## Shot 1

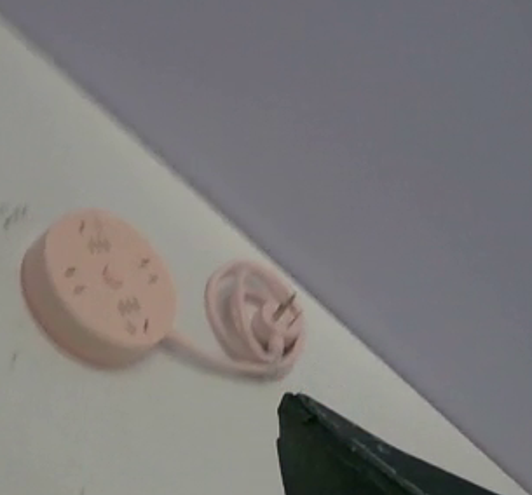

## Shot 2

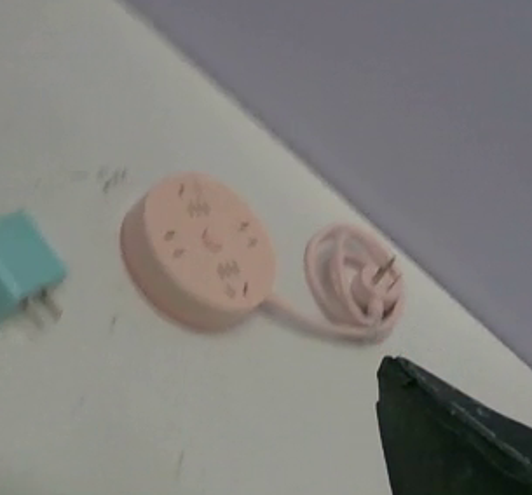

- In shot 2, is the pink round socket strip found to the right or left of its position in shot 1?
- Right
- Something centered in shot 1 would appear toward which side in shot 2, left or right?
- Right
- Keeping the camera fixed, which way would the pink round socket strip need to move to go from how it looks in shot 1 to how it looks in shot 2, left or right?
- Right
